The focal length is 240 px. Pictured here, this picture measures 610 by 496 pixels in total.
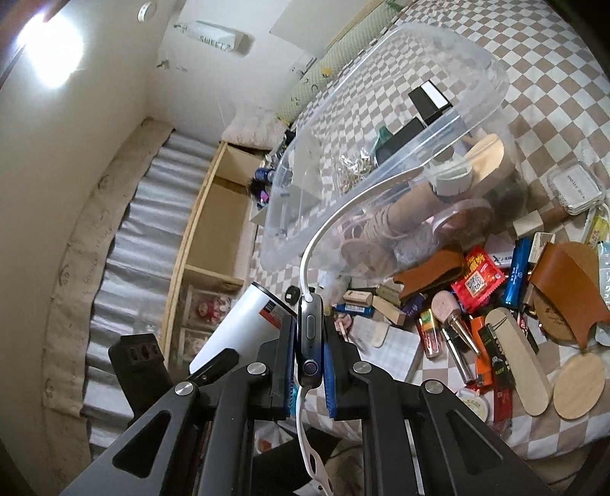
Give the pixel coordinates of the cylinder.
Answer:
[236,328]

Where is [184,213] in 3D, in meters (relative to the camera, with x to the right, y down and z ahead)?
(-0.654, -0.193, 1.160)

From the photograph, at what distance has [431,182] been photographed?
0.693 feet

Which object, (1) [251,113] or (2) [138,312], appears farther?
(1) [251,113]

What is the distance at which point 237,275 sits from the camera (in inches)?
40.97

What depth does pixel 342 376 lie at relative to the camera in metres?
0.070

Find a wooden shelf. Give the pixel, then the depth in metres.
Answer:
(213, 229), 1.138 metres

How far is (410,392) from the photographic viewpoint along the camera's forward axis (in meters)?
0.061

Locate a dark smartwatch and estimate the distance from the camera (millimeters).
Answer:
(309, 328), 97 millimeters

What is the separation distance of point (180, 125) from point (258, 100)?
22.46 inches

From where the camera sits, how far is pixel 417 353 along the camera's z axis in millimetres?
266

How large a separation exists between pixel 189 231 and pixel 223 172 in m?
0.559

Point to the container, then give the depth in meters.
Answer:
(419, 76), 0.423 meters

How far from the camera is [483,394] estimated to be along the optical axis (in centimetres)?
16.4

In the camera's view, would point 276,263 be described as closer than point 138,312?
Yes

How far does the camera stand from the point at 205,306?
870mm

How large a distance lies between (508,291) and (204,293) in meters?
0.953

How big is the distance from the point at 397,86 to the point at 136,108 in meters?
1.452

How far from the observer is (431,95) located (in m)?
0.242

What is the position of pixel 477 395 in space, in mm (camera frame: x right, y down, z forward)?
(183, 153, 161)

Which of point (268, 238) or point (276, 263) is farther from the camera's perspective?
point (268, 238)
